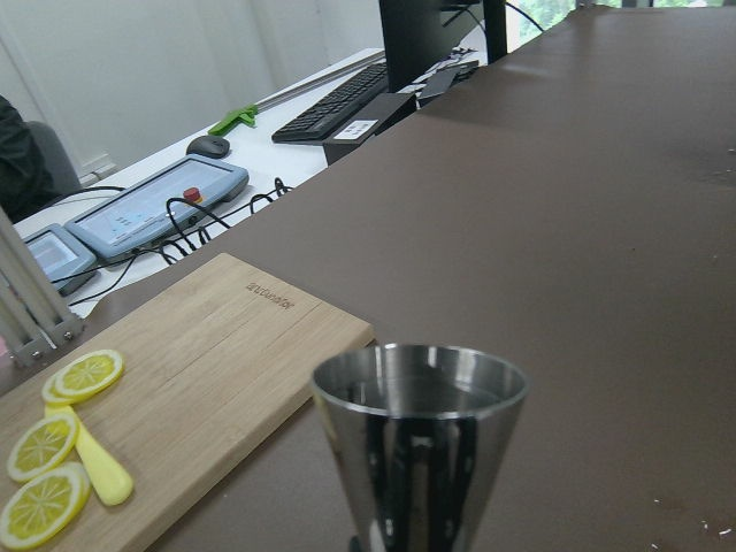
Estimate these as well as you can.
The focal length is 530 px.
Estimate depth: the spot at pixel (604, 397). Measure in cm.
=> Maybe 38.0 cm.
Which one is deeper in the image, the spot at pixel (335, 76) or the spot at pixel (152, 202)?
=> My answer is the spot at pixel (335, 76).
How big is the depth gap between the spot at pixel (641, 112) and the spot at pixel (629, 406)? Measure in cm.
=> The spot at pixel (641, 112) sits 34.9 cm further back.
Say the depth of the spot at pixel (54, 41). Measure in cm.
=> The depth is 218.9 cm.
